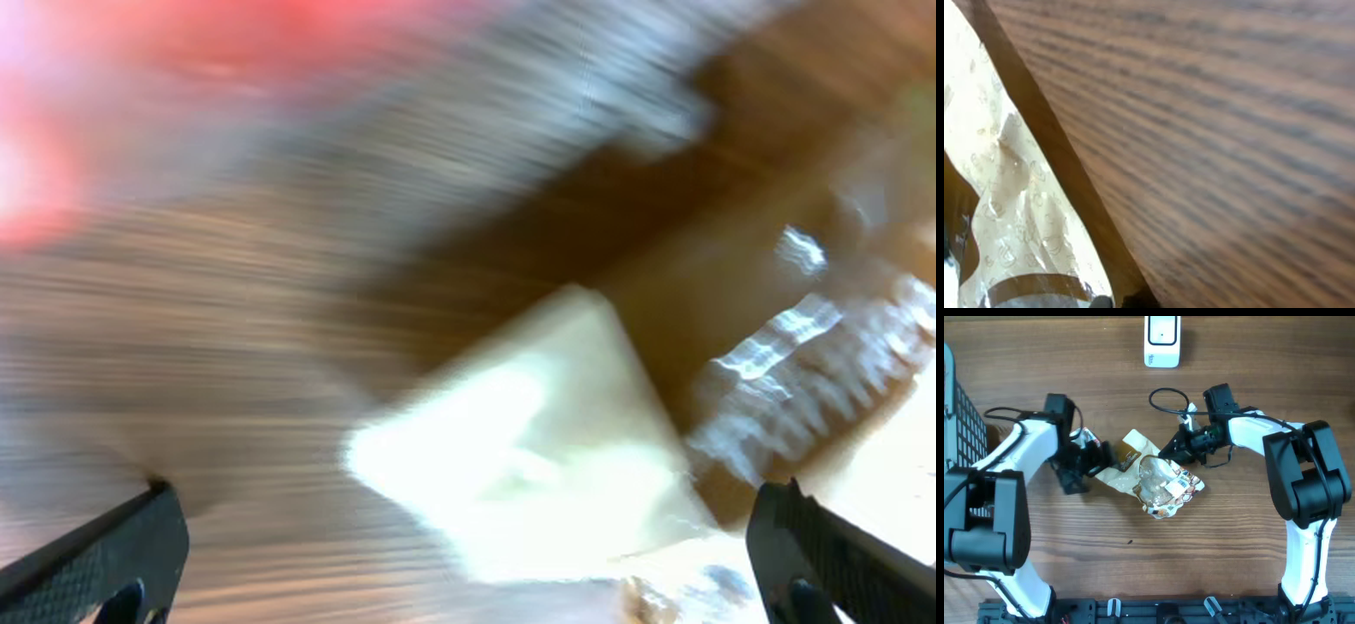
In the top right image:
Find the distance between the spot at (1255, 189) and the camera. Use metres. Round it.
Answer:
0.05
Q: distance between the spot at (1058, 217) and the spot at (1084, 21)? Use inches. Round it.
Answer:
2
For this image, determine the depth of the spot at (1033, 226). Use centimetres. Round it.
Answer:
11
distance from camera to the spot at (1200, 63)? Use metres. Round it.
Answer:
0.05
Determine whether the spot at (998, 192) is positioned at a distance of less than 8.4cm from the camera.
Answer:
no
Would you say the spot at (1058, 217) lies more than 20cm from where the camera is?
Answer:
no
